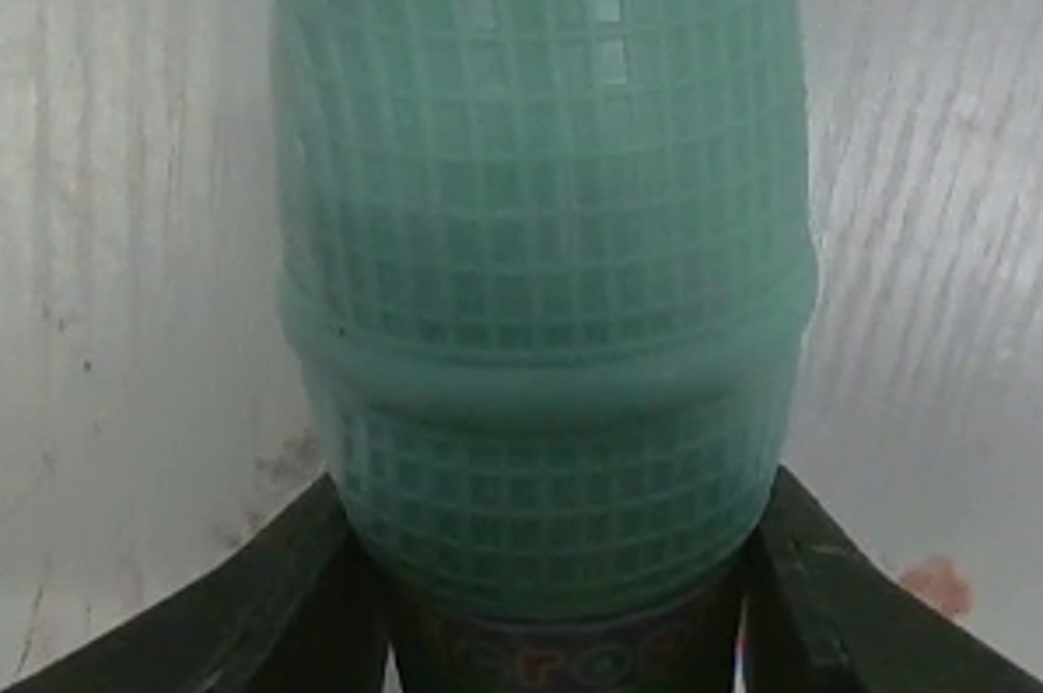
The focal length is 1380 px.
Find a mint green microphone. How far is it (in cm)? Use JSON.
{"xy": [537, 68], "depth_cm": 9.4}
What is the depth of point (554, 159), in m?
0.096
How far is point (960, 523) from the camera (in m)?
0.167
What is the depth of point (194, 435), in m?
0.151
